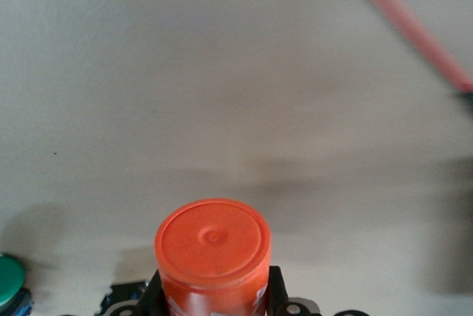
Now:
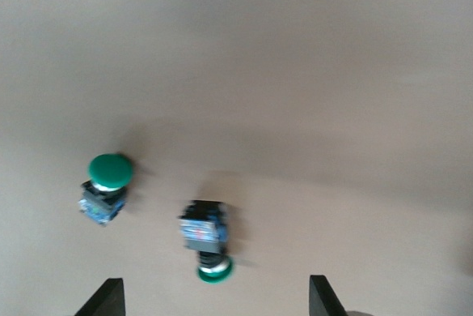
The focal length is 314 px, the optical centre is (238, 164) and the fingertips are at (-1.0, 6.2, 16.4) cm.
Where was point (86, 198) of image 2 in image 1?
out of view
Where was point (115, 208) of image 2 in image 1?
out of view
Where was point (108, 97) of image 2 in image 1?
out of view
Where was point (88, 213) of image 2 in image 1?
out of view
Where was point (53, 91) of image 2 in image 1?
out of view
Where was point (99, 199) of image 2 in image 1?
out of view
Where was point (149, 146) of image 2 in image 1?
[37, 235]
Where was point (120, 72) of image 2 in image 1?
out of view
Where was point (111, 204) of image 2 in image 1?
out of view
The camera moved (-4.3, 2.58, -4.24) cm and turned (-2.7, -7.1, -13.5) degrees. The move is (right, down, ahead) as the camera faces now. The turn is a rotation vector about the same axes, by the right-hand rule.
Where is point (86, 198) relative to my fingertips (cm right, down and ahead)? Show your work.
Same point in image 1: out of view, so can't triangulate
Depth by eye ~ 30.7 cm
Right of the camera = (x - centre x) * depth / focal length = (86 - 238) * 30.7 / 314 = -14.9 cm
Down from the camera = (y - centre y) * depth / focal length = (198 - 164) * 30.7 / 314 = 3.3 cm
From the fingertips = (right, down, depth) - fingertips = (-14.9, 3.3, 30.7) - (-1.0, 6.2, 16.4) = (-13.9, -2.9, 14.3) cm
Between the fingers? no
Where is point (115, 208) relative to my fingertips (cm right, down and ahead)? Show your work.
Same point in image 1: out of view, so can't triangulate
Depth by eye ~ 31.6 cm
Right of the camera = (x - centre x) * depth / focal length = (115 - 238) * 31.6 / 314 = -12.4 cm
Down from the camera = (y - centre y) * depth / focal length = (208 - 164) * 31.6 / 314 = 4.4 cm
From the fingertips = (right, down, depth) - fingertips = (-12.4, 4.4, 31.6) - (-1.0, 6.2, 16.4) = (-11.4, -1.8, 15.2) cm
Between the fingers? no
